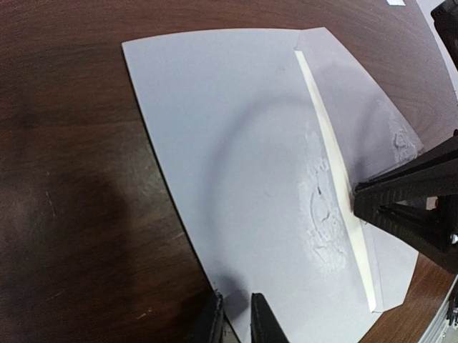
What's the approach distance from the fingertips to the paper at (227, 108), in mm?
46
